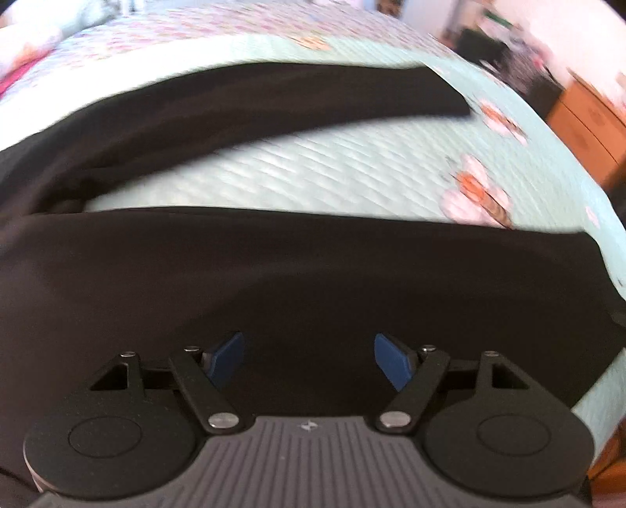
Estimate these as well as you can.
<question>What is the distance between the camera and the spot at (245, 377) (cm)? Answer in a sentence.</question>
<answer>The distance between the lens and the spot at (245, 377) is 15.3 cm.</answer>
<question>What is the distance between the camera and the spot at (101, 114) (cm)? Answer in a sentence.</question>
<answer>The distance between the lens and the spot at (101, 114) is 25.2 cm.</answer>
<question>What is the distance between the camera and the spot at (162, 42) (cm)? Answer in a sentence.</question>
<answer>The distance between the lens and the spot at (162, 42) is 50.1 cm.</answer>
